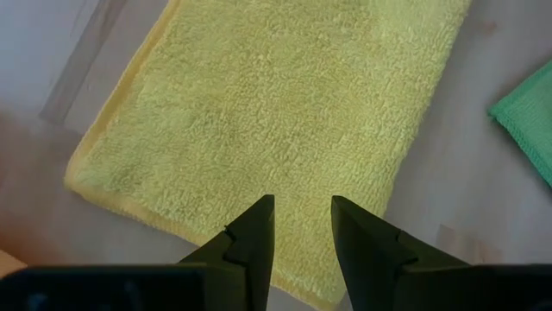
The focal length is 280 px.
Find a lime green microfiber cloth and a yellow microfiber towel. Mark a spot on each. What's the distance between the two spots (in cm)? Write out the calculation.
Lime green microfiber cloth: pixel (522, 111), depth ≈ 16.5 cm
Yellow microfiber towel: pixel (269, 100), depth ≈ 15.1 cm
Difference in the image plane ≈ 15.1 cm
Depth difference = 16.5 − 15.1 = 1.4 cm
Distance = √(difference in the image plane² + depth difference²) = √(15.1² + 1.4²) = 15.2 cm
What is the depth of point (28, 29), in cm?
13.9
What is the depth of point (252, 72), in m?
0.151
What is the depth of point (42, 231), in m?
0.135
